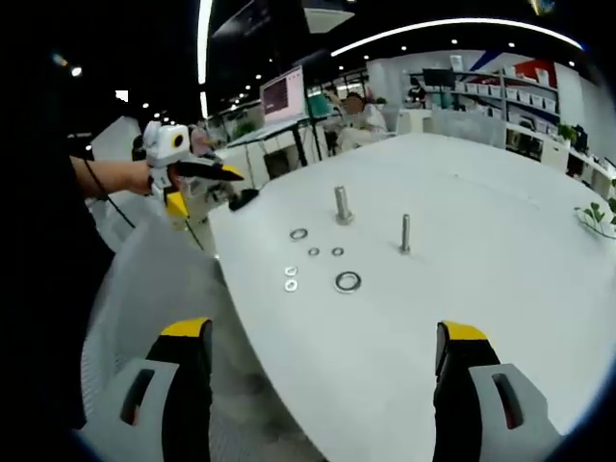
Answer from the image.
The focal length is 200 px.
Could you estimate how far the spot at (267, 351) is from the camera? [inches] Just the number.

7.6

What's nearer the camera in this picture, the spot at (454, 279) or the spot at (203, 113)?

spot at (454, 279)

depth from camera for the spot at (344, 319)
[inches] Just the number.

8.3

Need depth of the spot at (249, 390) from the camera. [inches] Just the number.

6.0

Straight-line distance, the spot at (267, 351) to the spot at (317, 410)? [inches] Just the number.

3.4

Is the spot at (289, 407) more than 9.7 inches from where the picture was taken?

no

